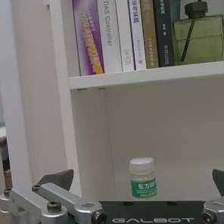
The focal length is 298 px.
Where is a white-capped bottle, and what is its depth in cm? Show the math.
Position in the image: (142, 178)
Edges: (130, 179), (155, 177)
Span in the image = √((155 - 130)² + (179 - 177)²) = 25 px
Physical span ≈ 4.1 cm
Depth = focal length × physical span / span in the image = 298 × 4.1 / 25 = 48.9 cm
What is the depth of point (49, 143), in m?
0.730
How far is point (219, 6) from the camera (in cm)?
64.3
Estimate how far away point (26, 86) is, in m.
0.728
